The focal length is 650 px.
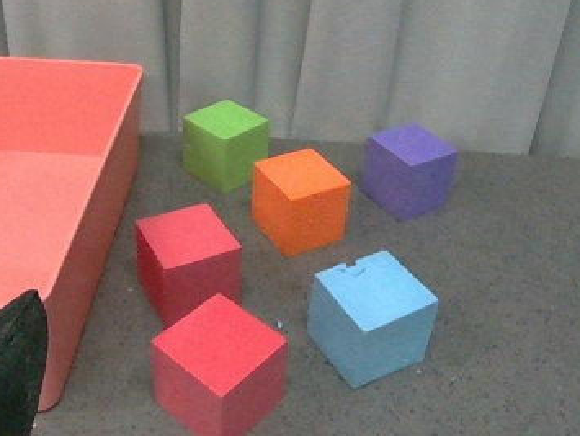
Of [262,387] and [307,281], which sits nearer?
[262,387]

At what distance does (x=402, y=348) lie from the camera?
0.45 metres

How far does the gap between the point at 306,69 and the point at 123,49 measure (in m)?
0.19

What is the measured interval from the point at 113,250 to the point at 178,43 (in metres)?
0.25

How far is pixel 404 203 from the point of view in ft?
1.98

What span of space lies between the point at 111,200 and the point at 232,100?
226mm

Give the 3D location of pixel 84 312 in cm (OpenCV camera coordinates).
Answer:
(-14.4, 6.6, 45.2)

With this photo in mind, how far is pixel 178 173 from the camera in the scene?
65.0 cm

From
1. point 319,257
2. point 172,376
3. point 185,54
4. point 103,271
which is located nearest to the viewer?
point 172,376

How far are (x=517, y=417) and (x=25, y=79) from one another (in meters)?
0.51

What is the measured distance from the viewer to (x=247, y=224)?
1.935 ft

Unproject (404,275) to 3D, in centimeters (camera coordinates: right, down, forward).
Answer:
(7.8, 3.9, 45.6)

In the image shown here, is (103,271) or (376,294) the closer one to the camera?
(376,294)

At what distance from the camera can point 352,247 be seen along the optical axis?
22.71 inches

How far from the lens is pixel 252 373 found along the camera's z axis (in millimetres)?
378

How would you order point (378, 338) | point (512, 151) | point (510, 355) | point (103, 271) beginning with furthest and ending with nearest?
point (512, 151), point (103, 271), point (510, 355), point (378, 338)

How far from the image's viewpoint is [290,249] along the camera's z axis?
0.55 metres

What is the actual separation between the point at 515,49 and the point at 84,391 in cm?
51.8

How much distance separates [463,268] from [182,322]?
0.27m

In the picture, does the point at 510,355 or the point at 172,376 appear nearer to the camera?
the point at 172,376

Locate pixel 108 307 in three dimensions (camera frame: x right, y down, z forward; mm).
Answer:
(-137, 68, 487)

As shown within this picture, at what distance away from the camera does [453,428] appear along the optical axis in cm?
42.8

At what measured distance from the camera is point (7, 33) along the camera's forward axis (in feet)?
2.14
